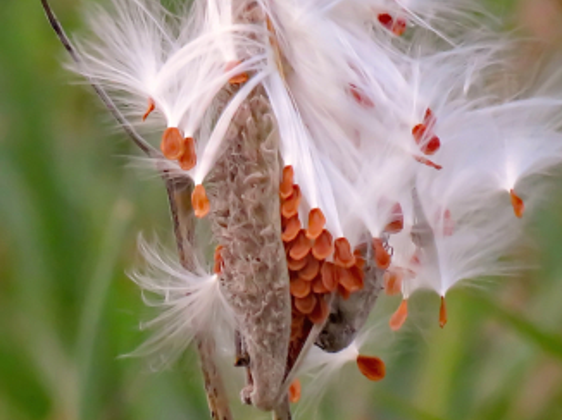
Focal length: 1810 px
The cluster of seeds has a depth from the camera of 32.6 centimetres.
To grasp the cluster of seeds, the gripper must open about 1.4 centimetres.
The distance between the camera and the plant stem at (221, 396) comes out to 33.6 centimetres.
